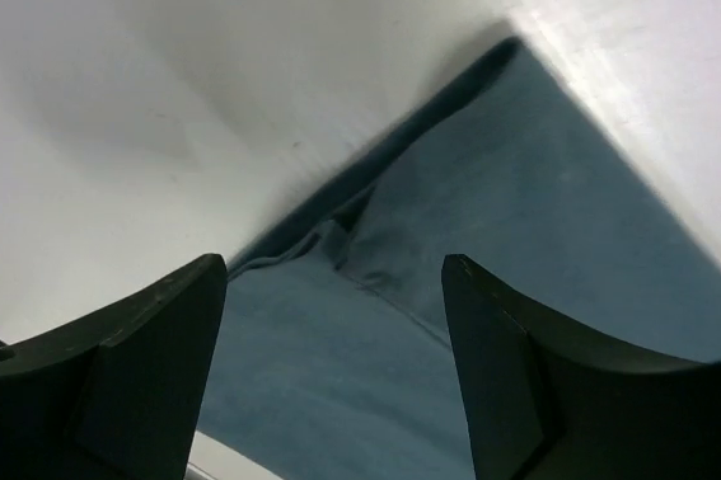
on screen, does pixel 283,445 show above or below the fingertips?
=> Below.
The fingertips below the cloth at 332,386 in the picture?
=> No.
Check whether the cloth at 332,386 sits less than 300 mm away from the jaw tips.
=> Yes.
